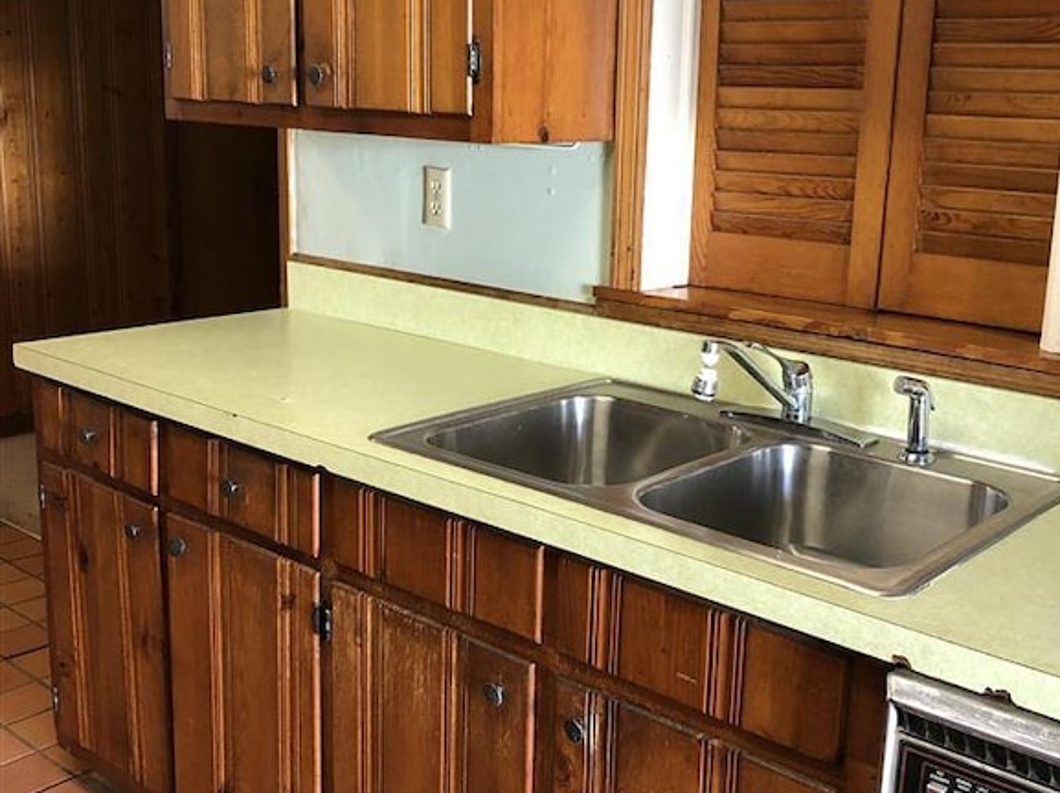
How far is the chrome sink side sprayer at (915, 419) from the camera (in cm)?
171.2
